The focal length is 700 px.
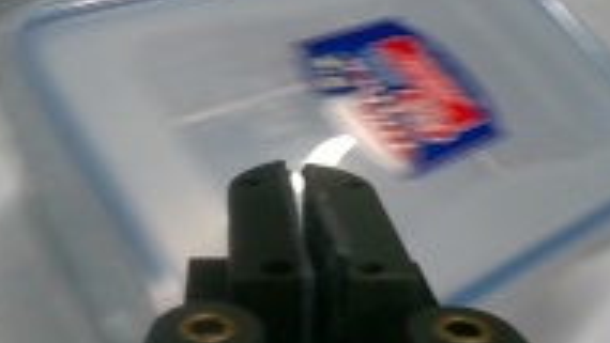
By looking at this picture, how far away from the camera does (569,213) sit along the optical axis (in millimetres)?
211

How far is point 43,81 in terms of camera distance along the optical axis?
0.576 ft

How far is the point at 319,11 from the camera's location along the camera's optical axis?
22.7 cm

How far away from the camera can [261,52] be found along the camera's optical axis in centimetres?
20.8

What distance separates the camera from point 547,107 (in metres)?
0.236

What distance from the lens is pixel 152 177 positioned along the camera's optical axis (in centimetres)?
17.0

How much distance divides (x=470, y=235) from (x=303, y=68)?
2.67 inches

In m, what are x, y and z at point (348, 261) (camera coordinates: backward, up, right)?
(-0.087, -0.011, 0.005)

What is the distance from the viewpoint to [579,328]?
0.884ft

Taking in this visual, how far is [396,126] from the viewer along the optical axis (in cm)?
20.8

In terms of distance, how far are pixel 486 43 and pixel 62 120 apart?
0.474 feet

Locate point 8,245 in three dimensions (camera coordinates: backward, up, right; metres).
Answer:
(-0.206, -0.023, -0.091)

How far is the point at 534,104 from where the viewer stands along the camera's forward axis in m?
0.235

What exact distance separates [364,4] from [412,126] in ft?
0.163

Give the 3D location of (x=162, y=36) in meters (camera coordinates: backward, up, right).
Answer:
(-0.198, 0.038, -0.041)

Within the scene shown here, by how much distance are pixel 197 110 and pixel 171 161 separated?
0.063 feet
